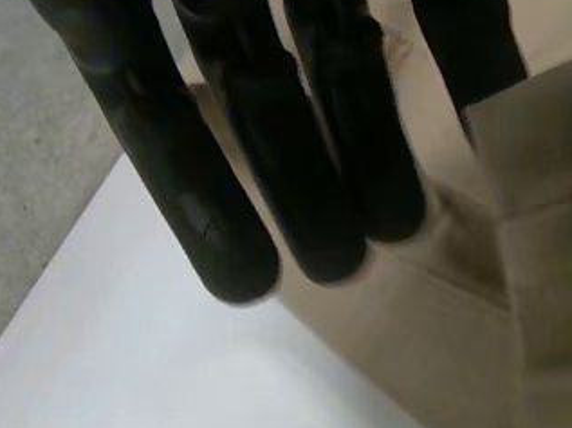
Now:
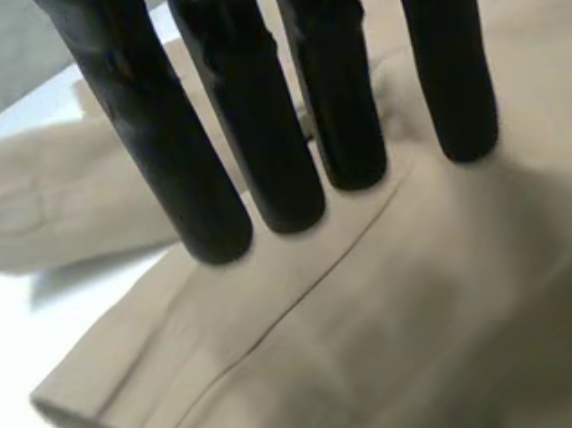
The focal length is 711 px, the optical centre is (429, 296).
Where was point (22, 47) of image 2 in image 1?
[23, 203]
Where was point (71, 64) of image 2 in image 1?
[90, 201]
